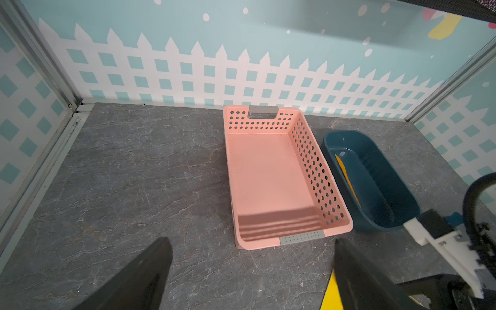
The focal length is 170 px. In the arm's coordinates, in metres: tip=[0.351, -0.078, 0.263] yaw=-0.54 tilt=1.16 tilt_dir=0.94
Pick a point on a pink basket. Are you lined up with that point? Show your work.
Pink basket: at (286, 199)
Where the gripper would land if lowered vertically: (220, 285)
Gap right in the picture ≈ 0.136 m
Gap up in the picture ≈ 0.148 m
Picture right, in the arm's axes = (cos(yaw), sin(yaw)) = (cos(-0.54), sin(-0.54)) = (0.858, -0.514)
Picture up, in the arm's axes = (-sin(yaw), cos(yaw)) = (0.514, 0.858)
Move = gap right × picture right + gap up × picture up = 0.136 × (0.858, -0.514) + 0.148 × (0.514, 0.858) = (0.193, 0.057) m
Goal = tip + move = (0.351, -0.078) + (0.193, 0.057) = (0.544, -0.021) m
Length of the move = √(0.193² + 0.057²) = 0.201 m
Lined up (within 0.02 m)? 0.201 ≥ 0.02, so no
